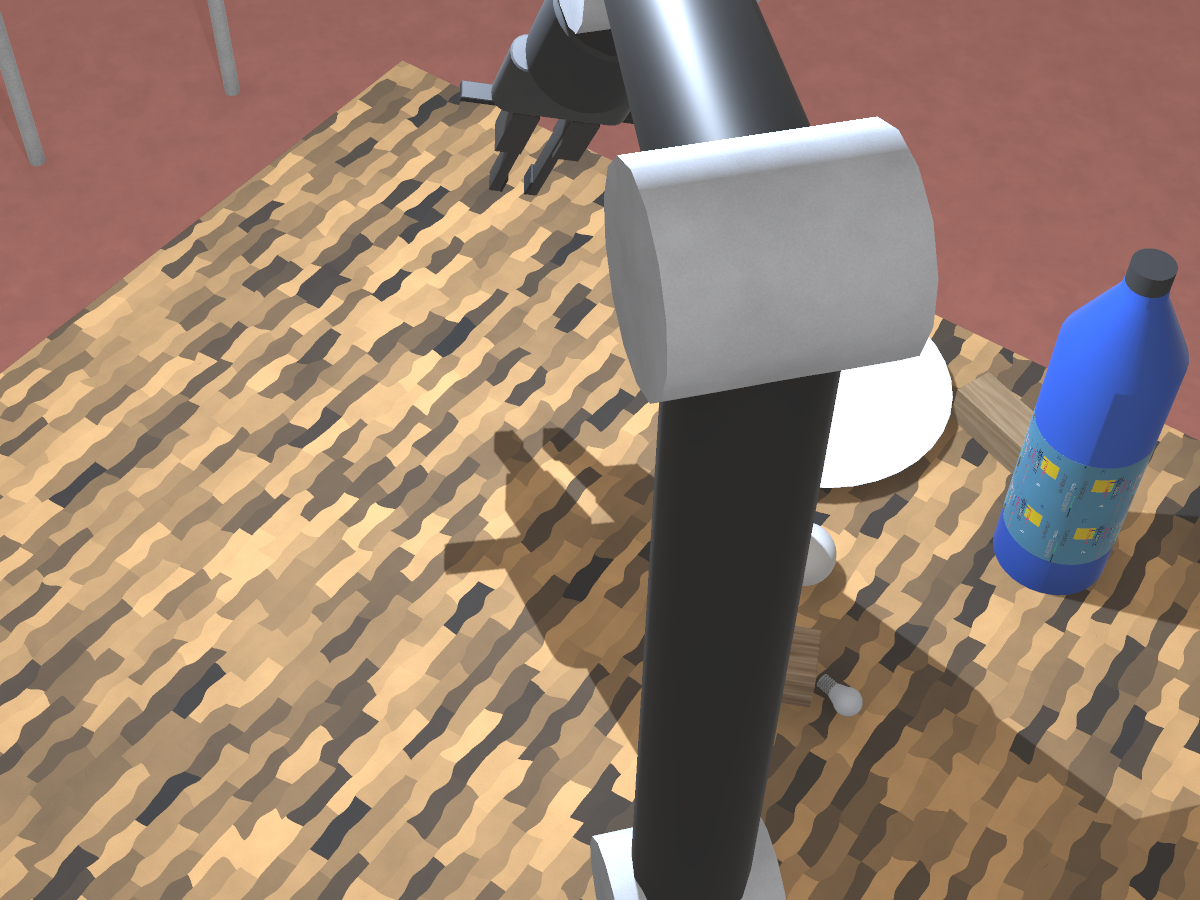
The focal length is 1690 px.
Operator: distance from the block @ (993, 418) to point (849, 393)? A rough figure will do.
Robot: 13 centimeters
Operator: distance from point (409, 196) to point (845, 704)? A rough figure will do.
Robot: 66 centimeters
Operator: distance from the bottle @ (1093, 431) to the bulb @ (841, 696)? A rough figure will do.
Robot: 26 centimeters
